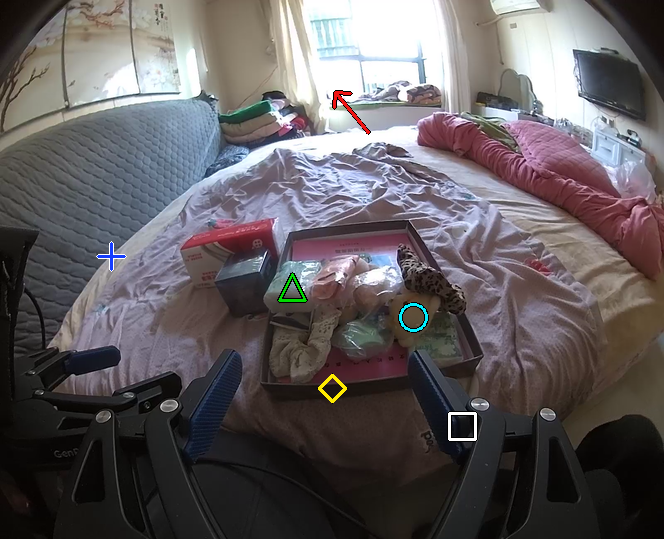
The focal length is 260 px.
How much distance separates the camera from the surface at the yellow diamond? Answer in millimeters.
226 mm
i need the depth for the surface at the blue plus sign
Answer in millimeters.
609 mm
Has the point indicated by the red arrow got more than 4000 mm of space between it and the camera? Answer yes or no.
No
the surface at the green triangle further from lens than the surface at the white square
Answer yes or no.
Yes
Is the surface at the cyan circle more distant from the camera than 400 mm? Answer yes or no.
No
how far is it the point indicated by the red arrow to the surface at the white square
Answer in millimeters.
3814 mm
